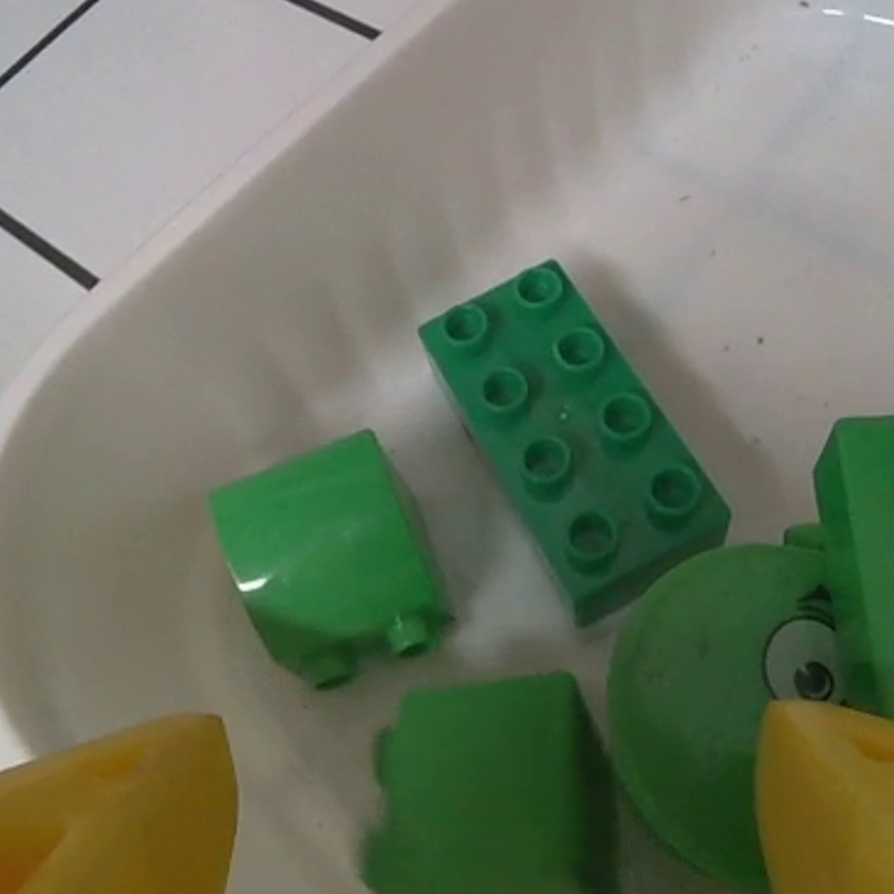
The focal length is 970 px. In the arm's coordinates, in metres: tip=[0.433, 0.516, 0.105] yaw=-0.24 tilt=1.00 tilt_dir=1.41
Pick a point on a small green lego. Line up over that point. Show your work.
Small green lego: at (494, 812)
Spot straight below the gripper: (520, 803)
Error right in the image ≈ -0.003 m
Error up in the image ≈ -0.001 m
Image right, in the arm's axes = (cos(yaw), sin(yaw)) = (cos(-0.24), sin(-0.24)) = (0.971, -0.238)
Image up, in the arm's axes = (-sin(yaw), cos(yaw)) = (0.238, 0.971)
Move = error right · image right + error up · image up = -0.003 · (0.971, -0.238) + (-0.001) · (0.238, 0.971) = (-0.003, 0.000) m
Target = tip + move = (0.433, 0.516) + (-0.003, 0.000) = (0.430, 0.516) m
Distance to move = √((-0.003)² + 0.000²) = 0.003 m
Lined up to begin with (within 0.02 m)? 0.003 < 0.02, so yes
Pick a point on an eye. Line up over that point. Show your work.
Eye: at (802, 655)
Spot straight below the gripper: (520, 803)
Error right in the image ≈ 0.034 m
Error up in the image ≈ 0.013 m
Image right, in the arm's axes = (cos(yaw), sin(yaw)) = (cos(-0.24), sin(-0.24)) = (0.971, -0.238)
Image up, in the arm's axes = (-sin(yaw), cos(yaw)) = (0.238, 0.971)
Move = error right · image right + error up · image up = 0.034 · (0.971, -0.238) + 0.013 · (0.238, 0.971) = (0.036, 0.005) m
Target = tip + move = (0.433, 0.516) + (0.036, 0.005) = (0.469, 0.521) m
Distance to move = √(0.036² + 0.005²) = 0.036 m
Lined up to begin with (within 0.02 m)? 0.036 ≥ 0.02, so no
